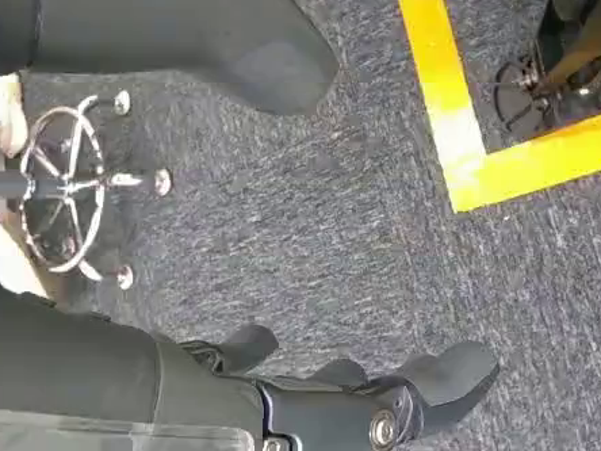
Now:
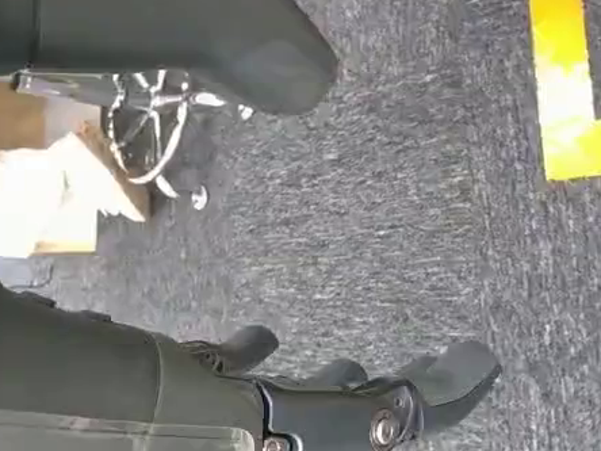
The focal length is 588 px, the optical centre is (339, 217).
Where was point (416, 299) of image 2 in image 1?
[354, 340]
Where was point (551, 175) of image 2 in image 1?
[458, 207]
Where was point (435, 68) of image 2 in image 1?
[339, 126]
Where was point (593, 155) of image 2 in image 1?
[488, 185]
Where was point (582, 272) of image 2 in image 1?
[498, 289]
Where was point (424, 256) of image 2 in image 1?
[356, 299]
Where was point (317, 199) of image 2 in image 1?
[246, 261]
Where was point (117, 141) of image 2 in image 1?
[31, 233]
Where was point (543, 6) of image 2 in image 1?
[427, 62]
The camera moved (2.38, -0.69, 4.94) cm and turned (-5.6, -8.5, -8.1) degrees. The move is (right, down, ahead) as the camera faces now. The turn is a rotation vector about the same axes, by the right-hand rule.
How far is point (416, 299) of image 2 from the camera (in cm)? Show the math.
In image 1: (354, 340)
Lens distortion: small
Corrected for the turn = (354, 340) rotated by (5.6, 8.5, 8.1) degrees = (428, 289)
Parallax in x = 428 - 416 = 12 px
Pixels from centre = 428 - 339 = 89 px
Depth = (focal length · move right - pixels from centre · move ahead) / parallax = (588 · 2.38 - 89 · 4.94) / 12 = (1399.44 - 439.66) / 12 = 959.78 / 12 = 80.0 cm
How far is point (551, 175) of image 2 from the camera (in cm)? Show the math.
In image 1: (458, 207)
Lens distortion: small
Corrected for the turn = (458, 207) rotated by (5.6, 8.5, 8.1) degrees = (557, 172)
Parallax in x = 557 - 551 = 6 px, too small to triangulate
Estimated depth ≈ 66.9 cm
